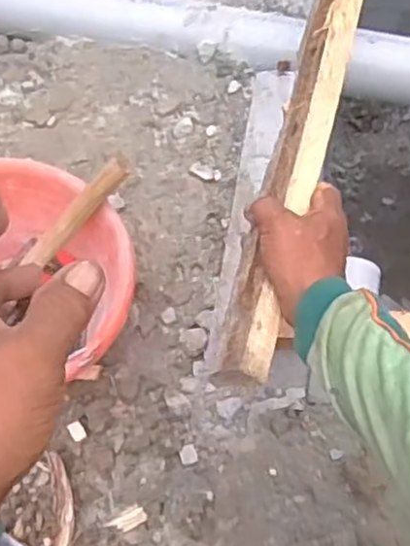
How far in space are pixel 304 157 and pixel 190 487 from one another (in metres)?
0.375

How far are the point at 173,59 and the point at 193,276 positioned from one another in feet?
1.009

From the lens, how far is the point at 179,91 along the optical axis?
0.901m

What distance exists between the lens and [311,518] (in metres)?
0.692

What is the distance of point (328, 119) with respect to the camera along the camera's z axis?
62.5 cm

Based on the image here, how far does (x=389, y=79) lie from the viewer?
0.894 metres

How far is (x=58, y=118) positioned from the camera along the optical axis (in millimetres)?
911

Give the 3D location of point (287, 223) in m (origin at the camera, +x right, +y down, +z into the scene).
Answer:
(0.065, -0.038, 0.527)

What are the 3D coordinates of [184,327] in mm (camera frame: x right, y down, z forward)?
(-23, 65, 788)

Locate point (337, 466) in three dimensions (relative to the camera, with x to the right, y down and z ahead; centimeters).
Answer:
(14.4, 21.0, 70.4)

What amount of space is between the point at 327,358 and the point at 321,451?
0.277 meters

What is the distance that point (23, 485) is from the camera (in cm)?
72.1

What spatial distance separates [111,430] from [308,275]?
34.5 centimetres

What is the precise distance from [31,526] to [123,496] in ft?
0.320

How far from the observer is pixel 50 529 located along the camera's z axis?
2.309ft

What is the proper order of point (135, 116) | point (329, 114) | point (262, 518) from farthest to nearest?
1. point (135, 116)
2. point (262, 518)
3. point (329, 114)

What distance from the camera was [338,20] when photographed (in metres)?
0.659

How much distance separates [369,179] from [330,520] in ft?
6.328

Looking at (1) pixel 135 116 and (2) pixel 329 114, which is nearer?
(2) pixel 329 114

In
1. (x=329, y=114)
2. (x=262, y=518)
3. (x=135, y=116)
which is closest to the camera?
(x=329, y=114)

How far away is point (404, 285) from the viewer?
2339mm

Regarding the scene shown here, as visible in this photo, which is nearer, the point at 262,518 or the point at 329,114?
the point at 329,114
